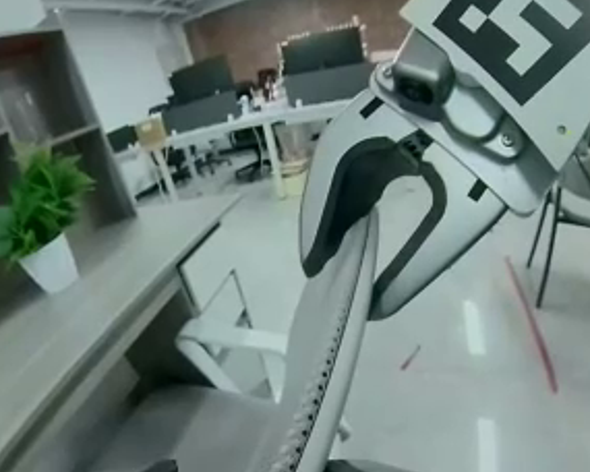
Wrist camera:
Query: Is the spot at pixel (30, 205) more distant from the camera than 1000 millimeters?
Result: nope
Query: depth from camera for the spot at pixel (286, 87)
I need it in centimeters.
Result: 246.6
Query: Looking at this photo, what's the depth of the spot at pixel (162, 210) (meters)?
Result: 0.840
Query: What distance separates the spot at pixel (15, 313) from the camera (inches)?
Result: 18.3
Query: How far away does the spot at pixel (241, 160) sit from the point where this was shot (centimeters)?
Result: 423.8
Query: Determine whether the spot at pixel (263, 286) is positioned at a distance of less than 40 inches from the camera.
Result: nope
